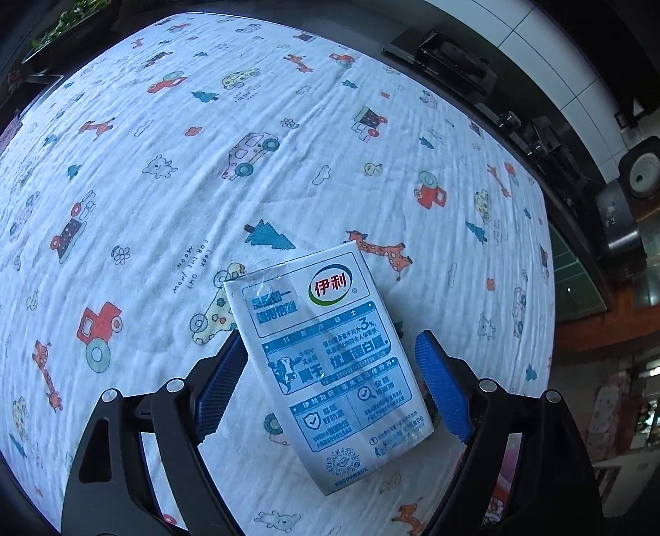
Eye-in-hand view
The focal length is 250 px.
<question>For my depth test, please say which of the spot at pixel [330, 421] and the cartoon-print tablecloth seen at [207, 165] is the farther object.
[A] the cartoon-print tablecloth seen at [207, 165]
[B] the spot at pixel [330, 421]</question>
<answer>A</answer>
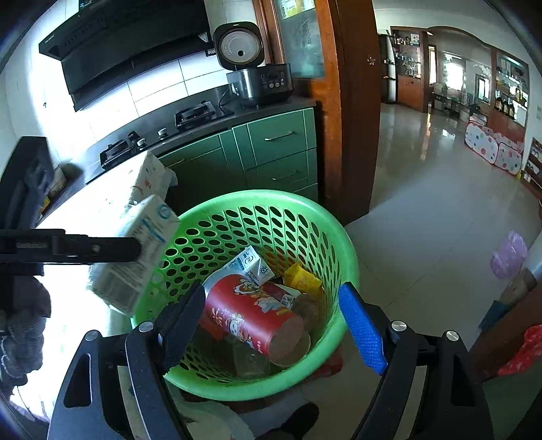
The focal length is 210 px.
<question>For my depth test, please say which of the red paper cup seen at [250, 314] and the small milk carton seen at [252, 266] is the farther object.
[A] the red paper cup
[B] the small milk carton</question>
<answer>B</answer>
